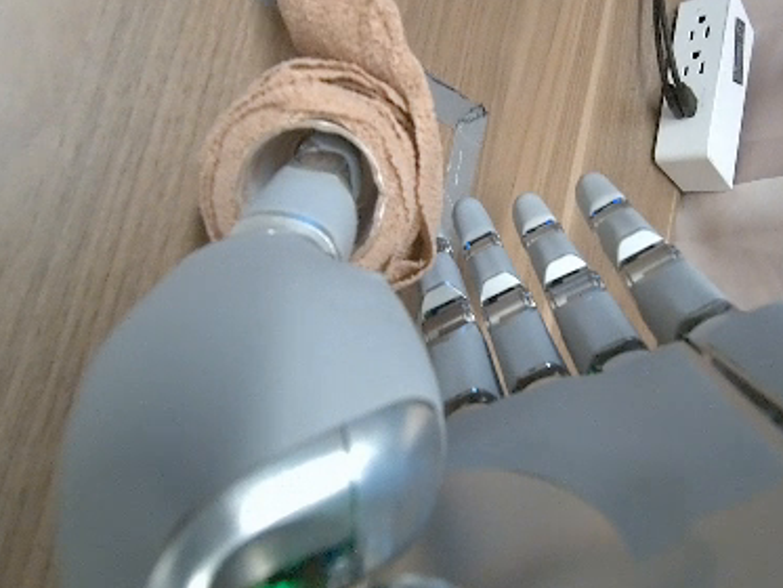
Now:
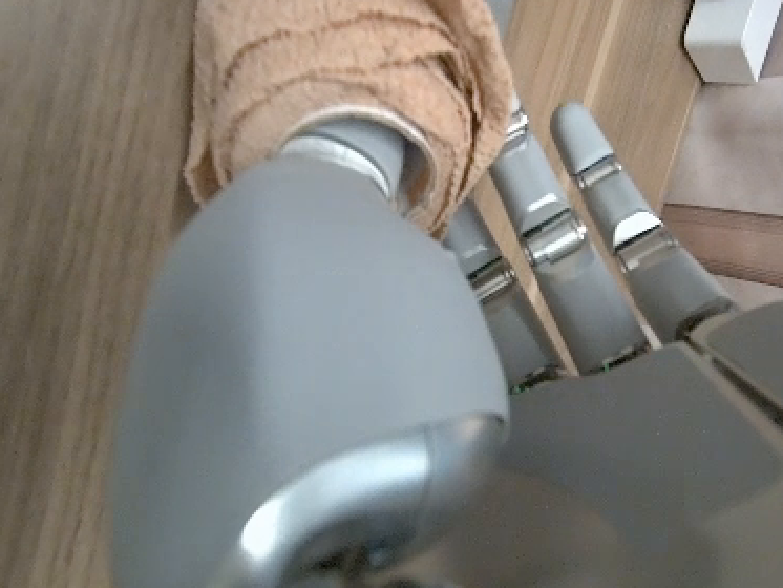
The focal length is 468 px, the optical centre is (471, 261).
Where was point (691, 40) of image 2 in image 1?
[662, 157]
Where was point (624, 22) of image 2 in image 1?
[592, 148]
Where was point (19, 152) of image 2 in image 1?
[11, 317]
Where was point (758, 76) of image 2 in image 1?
[732, 183]
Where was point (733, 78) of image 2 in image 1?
[708, 186]
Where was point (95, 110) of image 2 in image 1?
[86, 273]
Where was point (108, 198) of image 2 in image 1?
[90, 353]
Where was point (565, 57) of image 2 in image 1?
[538, 184]
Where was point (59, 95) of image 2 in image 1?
[54, 264]
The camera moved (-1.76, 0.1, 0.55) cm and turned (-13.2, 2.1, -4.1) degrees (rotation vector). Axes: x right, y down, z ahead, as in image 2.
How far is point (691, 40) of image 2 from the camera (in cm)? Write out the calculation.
Same point in image 1: (662, 157)
Lens distortion: small, but non-square pixels can throw off triangulation
Estimated depth ≈ 36.7 cm
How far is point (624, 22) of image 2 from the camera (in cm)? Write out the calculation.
Same point in image 1: (592, 148)
Lens distortion: small, but non-square pixels can throw off triangulation
Estimated depth ≈ 30.7 cm
